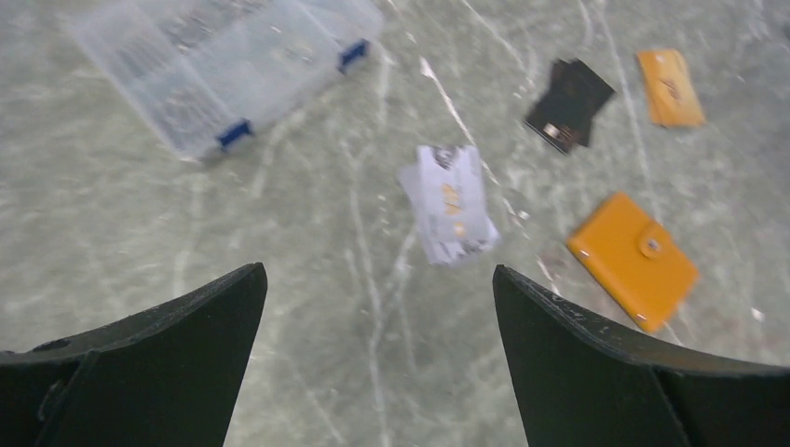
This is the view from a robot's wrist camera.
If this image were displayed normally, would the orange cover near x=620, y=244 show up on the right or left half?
right
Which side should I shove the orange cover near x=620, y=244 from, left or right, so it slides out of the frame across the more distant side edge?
right
